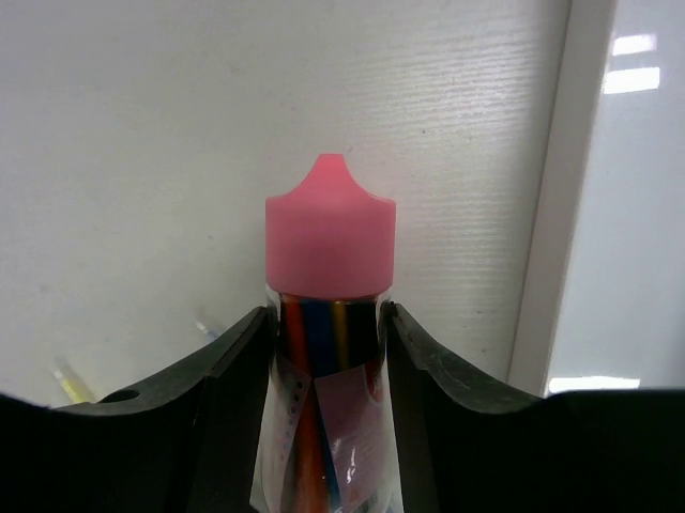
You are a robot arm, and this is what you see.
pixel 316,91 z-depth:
17.6cm
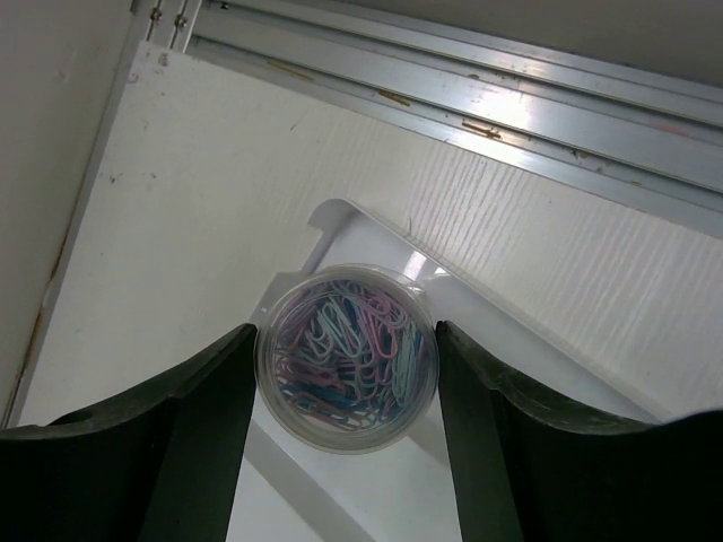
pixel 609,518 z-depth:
3.6cm
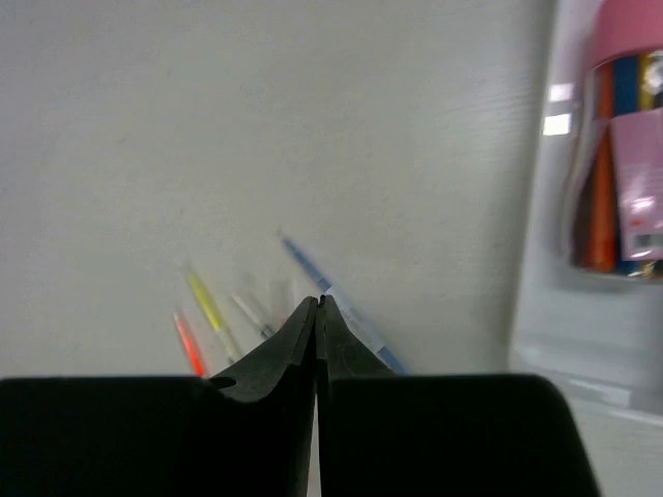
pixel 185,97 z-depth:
29.4cm
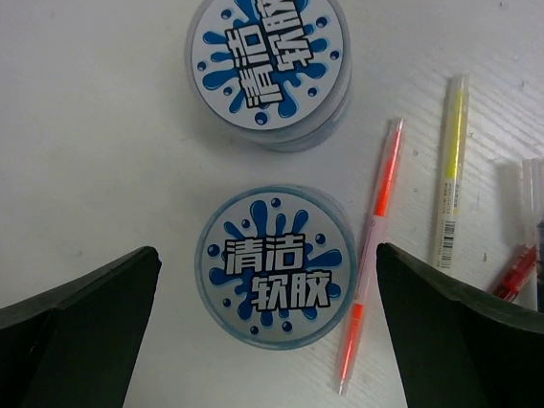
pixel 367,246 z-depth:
20.1cm
